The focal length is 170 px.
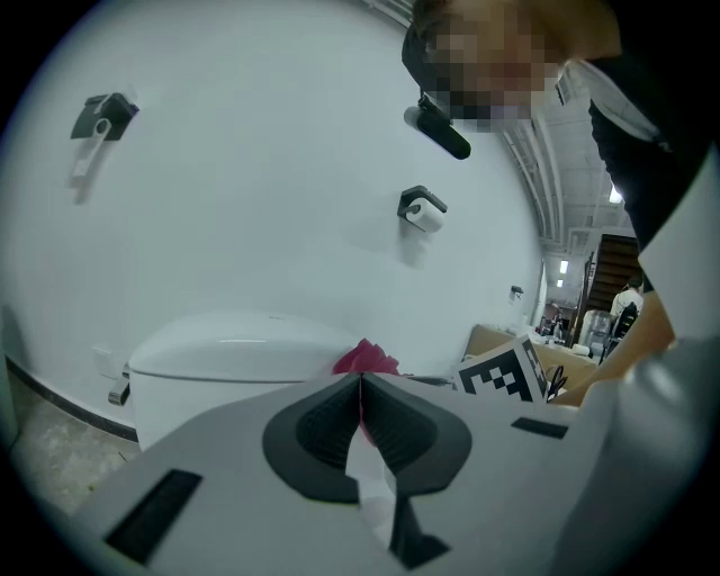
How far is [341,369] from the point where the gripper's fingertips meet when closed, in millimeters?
121

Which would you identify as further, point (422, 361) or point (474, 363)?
point (422, 361)

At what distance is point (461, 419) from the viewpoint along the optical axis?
0.051 metres

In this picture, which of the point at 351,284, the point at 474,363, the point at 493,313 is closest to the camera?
the point at 474,363

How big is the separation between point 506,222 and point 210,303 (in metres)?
1.966

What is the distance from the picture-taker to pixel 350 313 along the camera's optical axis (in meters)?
0.548

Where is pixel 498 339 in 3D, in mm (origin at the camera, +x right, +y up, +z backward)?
(890, -316, -867)

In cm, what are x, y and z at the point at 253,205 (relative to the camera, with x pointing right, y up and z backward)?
(-26.2, 21.3, -36.7)

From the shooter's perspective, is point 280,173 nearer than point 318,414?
No

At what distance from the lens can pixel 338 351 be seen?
0.218 meters

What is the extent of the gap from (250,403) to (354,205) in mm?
539

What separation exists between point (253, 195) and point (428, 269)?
67.7 cm

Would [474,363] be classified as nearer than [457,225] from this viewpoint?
Yes

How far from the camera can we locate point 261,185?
36.5 centimetres

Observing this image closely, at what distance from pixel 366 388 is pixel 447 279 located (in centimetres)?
81.4

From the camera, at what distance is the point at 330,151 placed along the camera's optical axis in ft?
1.406

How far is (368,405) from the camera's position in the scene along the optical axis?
0.093 metres

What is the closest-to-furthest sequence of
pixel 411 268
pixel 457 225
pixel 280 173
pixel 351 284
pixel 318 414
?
pixel 318 414 < pixel 280 173 < pixel 351 284 < pixel 411 268 < pixel 457 225

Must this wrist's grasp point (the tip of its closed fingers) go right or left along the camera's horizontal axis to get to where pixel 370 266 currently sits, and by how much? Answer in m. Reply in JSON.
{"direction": "right", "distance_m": 0.036}

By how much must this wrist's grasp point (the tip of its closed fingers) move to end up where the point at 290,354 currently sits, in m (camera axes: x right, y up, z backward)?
(-0.088, -0.026, -0.079)

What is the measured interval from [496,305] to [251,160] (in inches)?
70.03

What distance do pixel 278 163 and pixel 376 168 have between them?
0.318 meters

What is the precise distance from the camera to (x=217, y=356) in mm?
147

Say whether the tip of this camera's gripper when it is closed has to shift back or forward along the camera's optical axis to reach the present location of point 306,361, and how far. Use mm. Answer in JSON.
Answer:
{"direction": "forward", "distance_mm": 88}

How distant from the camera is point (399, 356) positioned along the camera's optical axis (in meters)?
0.693

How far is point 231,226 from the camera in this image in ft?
1.152

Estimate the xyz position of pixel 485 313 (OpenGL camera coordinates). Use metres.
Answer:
(0.962, -0.183, -1.098)
